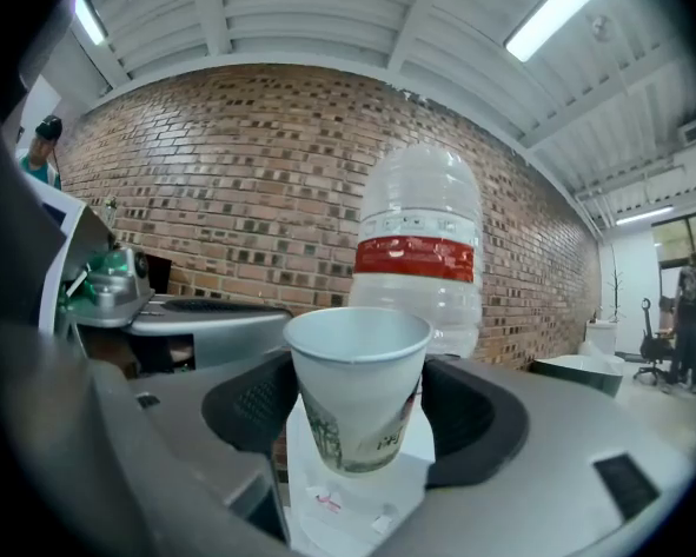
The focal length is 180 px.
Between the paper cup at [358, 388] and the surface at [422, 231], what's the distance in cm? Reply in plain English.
21 cm or so.

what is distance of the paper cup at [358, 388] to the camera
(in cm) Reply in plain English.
About 6 cm from the camera.

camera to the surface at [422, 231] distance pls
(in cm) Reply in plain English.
That's 22 cm.

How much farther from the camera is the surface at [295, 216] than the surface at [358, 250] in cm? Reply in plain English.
Depth difference is 36 cm.

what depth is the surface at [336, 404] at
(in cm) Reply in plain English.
Roughly 6 cm from the viewpoint.

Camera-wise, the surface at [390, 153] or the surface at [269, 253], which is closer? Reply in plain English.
Should be the surface at [390, 153].

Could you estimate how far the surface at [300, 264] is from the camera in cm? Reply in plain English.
66 cm, roughly.

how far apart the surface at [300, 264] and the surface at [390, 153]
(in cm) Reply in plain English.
I'd say 49 cm.

